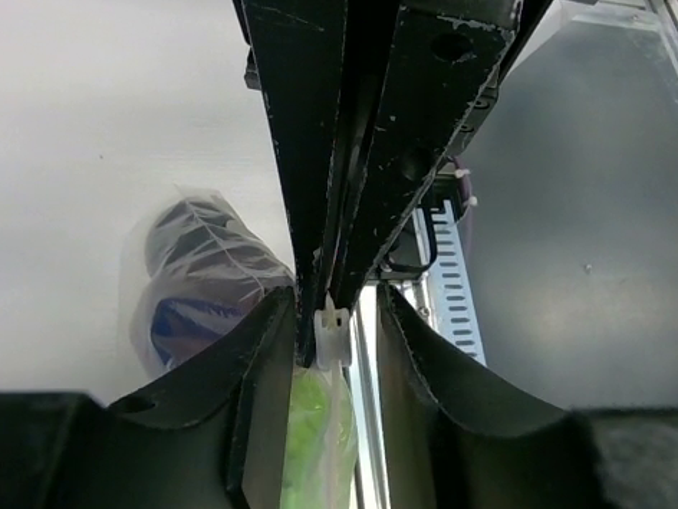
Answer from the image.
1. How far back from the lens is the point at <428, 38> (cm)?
The camera is 10.5 centimeters from the point at <428, 38>.
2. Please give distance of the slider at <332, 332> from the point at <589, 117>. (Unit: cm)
Looks like 62.3 centimeters.
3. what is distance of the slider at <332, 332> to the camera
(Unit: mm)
Around 163 millimeters.
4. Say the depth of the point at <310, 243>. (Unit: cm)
Depth: 15.1 centimeters.
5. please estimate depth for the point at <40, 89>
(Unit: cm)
About 48.5 centimeters from the camera.
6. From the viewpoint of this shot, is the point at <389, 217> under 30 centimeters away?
Yes
